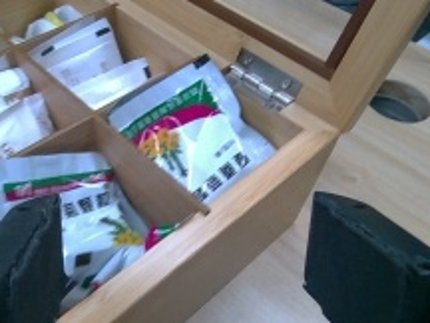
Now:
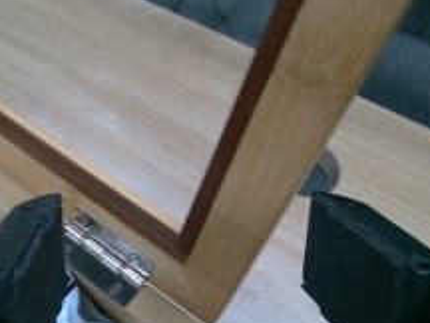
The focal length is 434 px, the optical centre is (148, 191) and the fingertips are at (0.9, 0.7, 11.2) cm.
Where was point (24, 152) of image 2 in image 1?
[205, 11]
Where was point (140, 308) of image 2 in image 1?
[290, 113]
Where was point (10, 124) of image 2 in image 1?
out of view
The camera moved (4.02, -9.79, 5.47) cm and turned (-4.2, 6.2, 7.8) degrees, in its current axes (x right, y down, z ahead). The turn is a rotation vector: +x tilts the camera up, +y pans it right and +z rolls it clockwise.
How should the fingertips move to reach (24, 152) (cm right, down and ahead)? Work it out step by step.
Same point in image 1: (205, 11)
Lens distortion: small
Without the rotation = (205, 11) rotated by (4.2, -6.2, -7.8) degrees = (131, -29)
Shift in y = -29 - 152 = -181 px
Pixels from centre = -29 - 191 = -220 px
Depth = (focal length * move down - pixels from centre * move ahead) / shift = (434 * (-9.79) - (-220) * 5.47) / (-181) = (-4248.86 - (-1203.4)) / (-181) = -3045.46 / (-181) = 16.8 cm
Right of the camera = (x - centre x) * depth / focal length = (24 - 148) * 16.8 / 434 = -4.8 cm
Down from the camera = (y - centre y) * depth / focal length = (152 - 191) * 16.8 / 434 = -1.5 cm
From the fingertips = (right, down, depth) - fingertips = (-4.8, -1.5, 16.8) - (0.9, 0.7, 11.2) = (-5.7, -2.2, 5.6) cm
Between the fingers? no
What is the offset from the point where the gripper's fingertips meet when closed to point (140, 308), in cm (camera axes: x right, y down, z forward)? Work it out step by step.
Same point in image 1: (290, 113)
Lens distortion: small
Without the rotation = (290, 113) rotated by (4.2, -6.2, -7.8) degrees = (228, 67)
Shift in y = 67 - 308 = -241 px
Pixels from centre = 67 - 191 = -124 px
Depth = (focal length * move down - pixels from centre * move ahead) / shift = (434 * (-9.79) - (-124) * 5.47) / (-241) = (-4248.86 - (-678.28)) / (-241) = -3570.58 / (-241) = 14.8 cm
Right of the camera = (x - centre x) * depth / focal length = (140 - 148) * 14.8 / 434 = -0.3 cm
Down from the camera = (y - centre y) * depth / focal length = (308 - 191) * 14.8 / 434 = 4.0 cm
From the fingertips = (right, down, depth) - fingertips = (-0.3, 4.0, 14.8) - (0.9, 0.7, 11.2) = (-1.2, 3.3, 3.6) cm
Between the fingers? no
